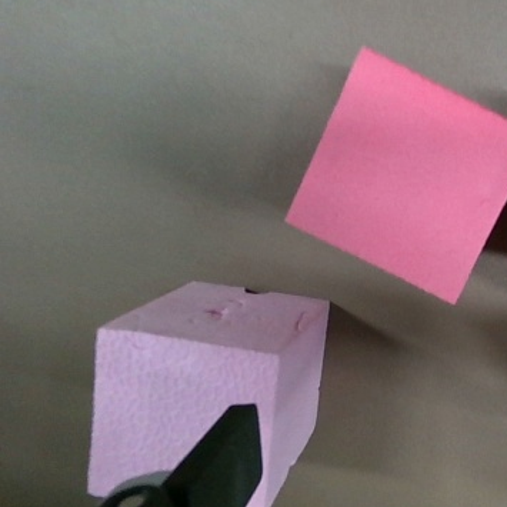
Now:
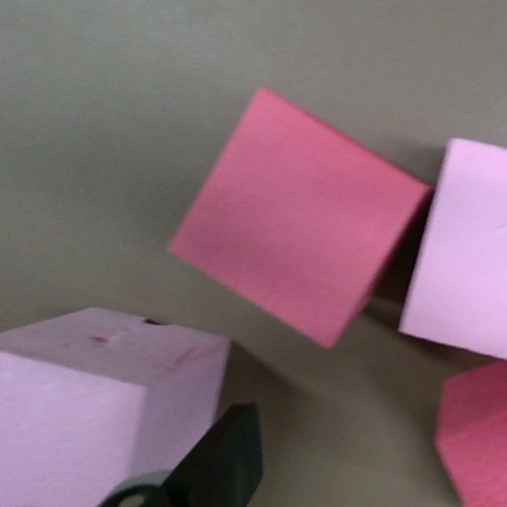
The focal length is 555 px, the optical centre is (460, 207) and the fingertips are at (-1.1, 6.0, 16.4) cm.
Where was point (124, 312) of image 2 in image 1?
[224, 283]
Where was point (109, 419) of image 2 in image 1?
[248, 387]
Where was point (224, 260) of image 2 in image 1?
[342, 226]
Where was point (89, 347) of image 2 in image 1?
[210, 321]
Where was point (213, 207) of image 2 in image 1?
[326, 174]
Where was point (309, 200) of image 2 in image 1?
[422, 159]
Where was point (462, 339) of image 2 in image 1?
out of view
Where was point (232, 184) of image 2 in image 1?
[342, 149]
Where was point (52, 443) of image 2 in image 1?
[197, 413]
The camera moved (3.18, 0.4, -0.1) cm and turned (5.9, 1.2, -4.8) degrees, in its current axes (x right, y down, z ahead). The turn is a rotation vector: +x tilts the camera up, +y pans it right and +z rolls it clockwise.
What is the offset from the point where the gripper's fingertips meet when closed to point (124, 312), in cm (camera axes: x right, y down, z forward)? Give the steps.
In image 1: (224, 283)
Lens distortion: small
With the camera's turn undone = (224, 283) rotated by (-5.9, -1.2, 4.8) degrees = (198, 322)
Disparity in x = 198 - 124 = 74 px
Pixels from centre = 198 - 460 = -262 px
Depth = (focal length · move right - pixels from centre · move ahead) / disparity = (555 · 3.18 - (-262) · (-0.1)) / 74 = (1764.9 - 26.2) / 74 = 1738.7 / 74 = 23.5 cm
Right of the camera = (x - centre x) · depth / focal length = (124 - 460) · 23.5 / 555 = -14.2 cm
Down from the camera = (y - centre y) · depth / focal length = (312 - 207) · 23.5 / 555 = 4.4 cm
From the fingertips = (right, down, depth) - fingertips = (-14.2, 4.4, 23.5) - (-1.1, 6.0, 16.4) = (-13.1, -1.6, 7.1) cm
Between the fingers? no
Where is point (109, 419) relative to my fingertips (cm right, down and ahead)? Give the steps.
In image 1: (248, 387)
Lens distortion: small
With the camera's turn undone = (248, 387) rotated by (-5.9, -1.2, 4.8) degrees = (209, 434)
Disparity in x = 209 - 109 = 100 px
Pixels from centre = 209 - 460 = -251 px
Depth = (focal length · move right - pixels from centre · move ahead) / disparity = (555 · 3.18 - (-251) · (-0.1)) / 100 = (1764.9 - 25.1) / 100 = 1739.8 / 100 = 17.4 cm
Right of the camera ≈ -11.2 cm
Down from the camera ≈ 6.7 cm
From the fingertips = (right, down, depth) - fingertips = (-11.2, 6.7, 17.4) - (-1.1, 6.0, 16.4) = (-10.1, 0.7, 1.0) cm
Between the fingers? no
